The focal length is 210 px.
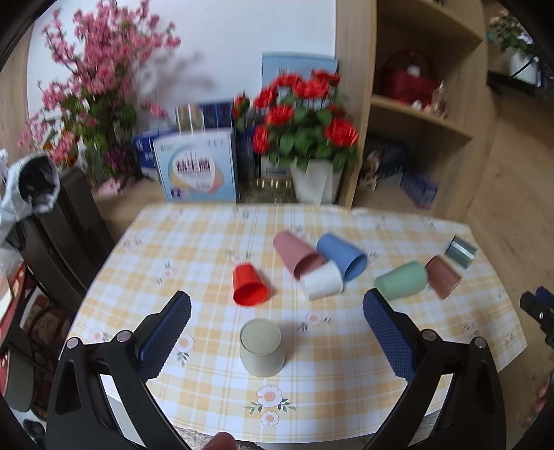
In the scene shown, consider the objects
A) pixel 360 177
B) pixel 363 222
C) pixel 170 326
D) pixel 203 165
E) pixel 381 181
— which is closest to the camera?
pixel 170 326

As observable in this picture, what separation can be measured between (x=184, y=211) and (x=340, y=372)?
599mm

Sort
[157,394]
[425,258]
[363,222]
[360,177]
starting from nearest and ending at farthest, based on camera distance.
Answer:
[157,394], [425,258], [363,222], [360,177]

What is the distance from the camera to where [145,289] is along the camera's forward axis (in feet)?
1.294

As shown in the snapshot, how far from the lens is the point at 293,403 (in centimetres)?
24.3

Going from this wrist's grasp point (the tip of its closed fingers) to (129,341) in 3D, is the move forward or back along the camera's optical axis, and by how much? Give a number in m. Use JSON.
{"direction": "back", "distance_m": 0.070}

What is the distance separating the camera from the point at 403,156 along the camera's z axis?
0.761 meters

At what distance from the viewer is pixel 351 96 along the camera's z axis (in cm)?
49.1

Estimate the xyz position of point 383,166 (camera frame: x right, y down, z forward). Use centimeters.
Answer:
(46.1, -27.1, 79.8)

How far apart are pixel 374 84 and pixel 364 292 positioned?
0.763 meters

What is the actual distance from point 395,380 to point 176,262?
522mm

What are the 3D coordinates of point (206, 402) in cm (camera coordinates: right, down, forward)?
(-10.7, 26.7, 23.4)

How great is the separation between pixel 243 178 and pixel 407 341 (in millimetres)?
805

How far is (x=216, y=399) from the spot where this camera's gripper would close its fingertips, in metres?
0.268

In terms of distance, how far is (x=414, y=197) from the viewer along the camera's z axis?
2.436 feet

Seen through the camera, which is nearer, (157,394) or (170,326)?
(170,326)

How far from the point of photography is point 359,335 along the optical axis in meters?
0.332

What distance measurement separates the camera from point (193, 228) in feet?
1.841

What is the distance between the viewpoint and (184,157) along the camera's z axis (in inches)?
24.37

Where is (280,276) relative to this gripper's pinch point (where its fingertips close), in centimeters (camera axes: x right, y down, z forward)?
(1.0, 6.4, 31.2)

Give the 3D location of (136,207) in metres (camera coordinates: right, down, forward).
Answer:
(-0.549, -0.090, 0.709)

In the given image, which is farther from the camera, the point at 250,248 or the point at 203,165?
the point at 203,165

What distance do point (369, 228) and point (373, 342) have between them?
34.3 cm

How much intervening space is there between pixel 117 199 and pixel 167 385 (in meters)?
0.832

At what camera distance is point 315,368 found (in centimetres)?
29.0

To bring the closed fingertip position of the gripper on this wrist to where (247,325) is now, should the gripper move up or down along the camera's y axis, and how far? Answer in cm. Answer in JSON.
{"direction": "down", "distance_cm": 8.8}

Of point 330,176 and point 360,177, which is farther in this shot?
point 360,177
